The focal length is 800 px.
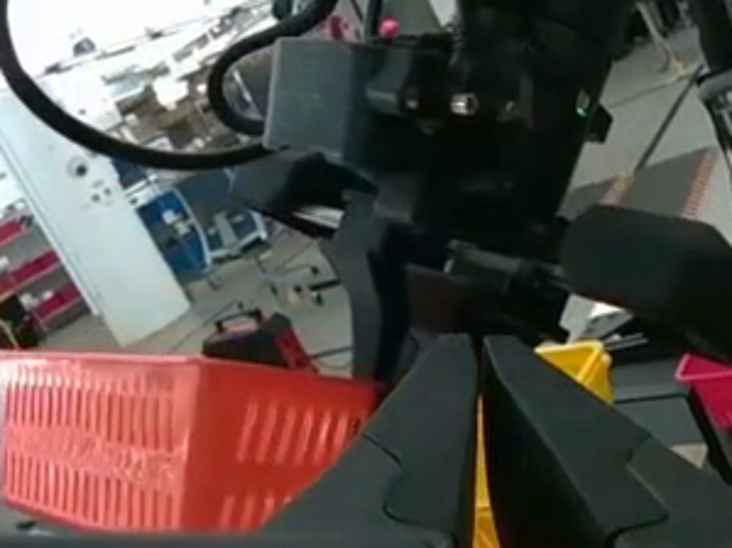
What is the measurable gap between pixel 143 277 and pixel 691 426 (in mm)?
5245

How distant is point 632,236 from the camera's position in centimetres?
20.0

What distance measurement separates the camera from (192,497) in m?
0.204

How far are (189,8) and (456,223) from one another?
5.221 m

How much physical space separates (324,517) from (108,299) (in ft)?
17.811

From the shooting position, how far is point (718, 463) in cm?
36.6

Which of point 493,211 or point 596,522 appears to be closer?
point 596,522

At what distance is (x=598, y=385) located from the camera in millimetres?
354

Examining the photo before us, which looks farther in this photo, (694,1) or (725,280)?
(694,1)

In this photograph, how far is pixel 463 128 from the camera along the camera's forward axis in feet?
0.746

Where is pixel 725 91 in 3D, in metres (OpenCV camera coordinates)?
(0.487, -0.247, 1.035)

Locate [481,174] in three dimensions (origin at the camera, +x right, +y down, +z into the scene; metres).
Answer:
(0.035, -0.030, 0.239)

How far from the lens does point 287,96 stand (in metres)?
0.224

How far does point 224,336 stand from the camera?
3.728m

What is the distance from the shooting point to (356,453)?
0.234 ft

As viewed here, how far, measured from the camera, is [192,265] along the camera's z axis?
217.62 inches

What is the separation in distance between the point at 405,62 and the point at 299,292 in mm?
4799

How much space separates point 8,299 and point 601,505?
17.381 feet

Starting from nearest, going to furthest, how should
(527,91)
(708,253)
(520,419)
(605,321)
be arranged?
(520,419) → (708,253) → (527,91) → (605,321)

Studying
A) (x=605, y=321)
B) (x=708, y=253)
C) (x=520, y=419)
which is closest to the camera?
(x=520, y=419)

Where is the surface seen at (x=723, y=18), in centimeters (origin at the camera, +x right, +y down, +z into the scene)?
(47.8, -34.2, 101.6)

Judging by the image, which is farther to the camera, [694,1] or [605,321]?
[694,1]

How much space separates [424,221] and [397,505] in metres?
0.185
